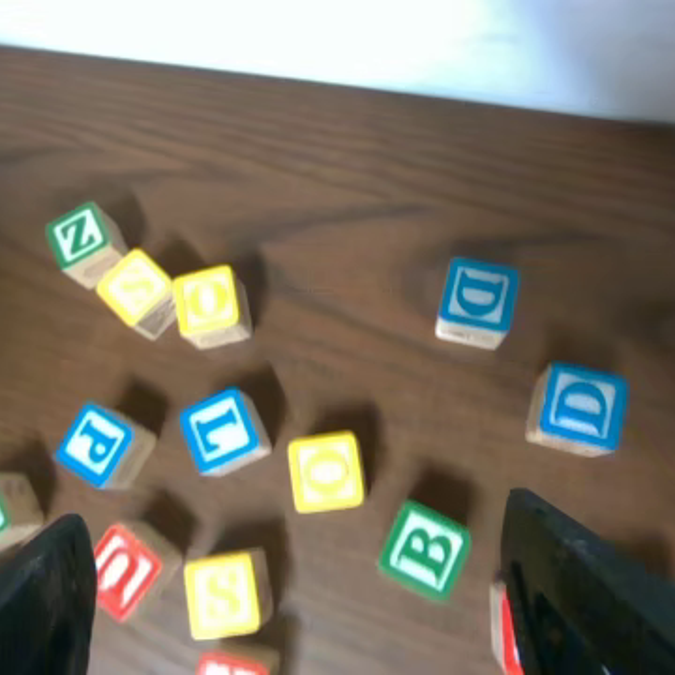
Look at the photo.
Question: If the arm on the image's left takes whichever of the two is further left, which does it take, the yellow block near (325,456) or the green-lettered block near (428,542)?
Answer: the yellow block

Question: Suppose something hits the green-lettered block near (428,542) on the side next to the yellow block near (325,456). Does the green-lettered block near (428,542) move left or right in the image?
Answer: right

